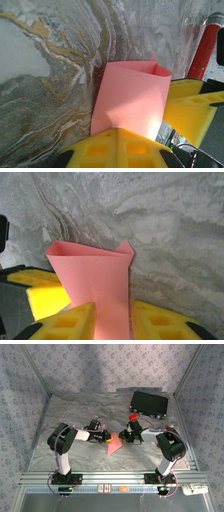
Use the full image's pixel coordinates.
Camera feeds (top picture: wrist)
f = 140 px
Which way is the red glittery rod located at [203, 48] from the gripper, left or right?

Right, that's it.

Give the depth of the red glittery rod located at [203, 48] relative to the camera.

The depth is 37.0 cm.

